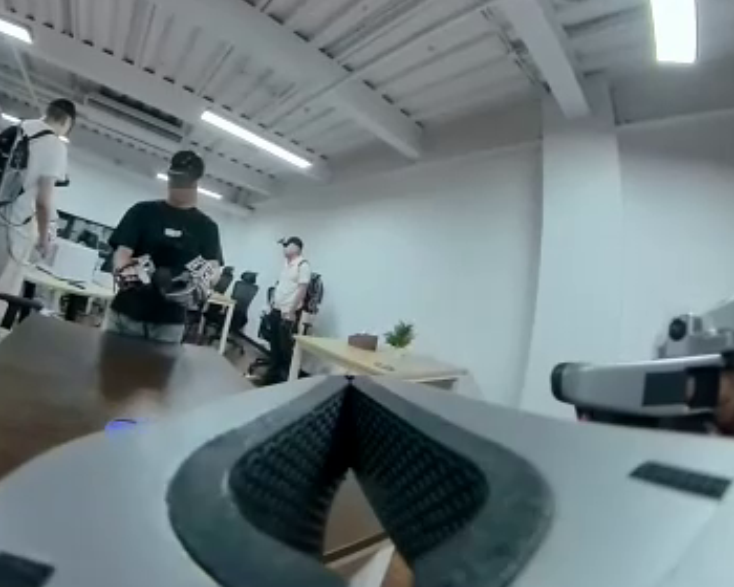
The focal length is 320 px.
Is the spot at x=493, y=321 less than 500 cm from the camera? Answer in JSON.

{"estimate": true}

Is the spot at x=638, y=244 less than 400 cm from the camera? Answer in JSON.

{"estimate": true}

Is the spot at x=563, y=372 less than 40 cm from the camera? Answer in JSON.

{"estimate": true}

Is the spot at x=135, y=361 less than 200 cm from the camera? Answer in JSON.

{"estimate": true}

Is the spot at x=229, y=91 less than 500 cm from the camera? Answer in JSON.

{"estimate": true}

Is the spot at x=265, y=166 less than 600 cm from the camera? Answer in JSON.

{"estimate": true}

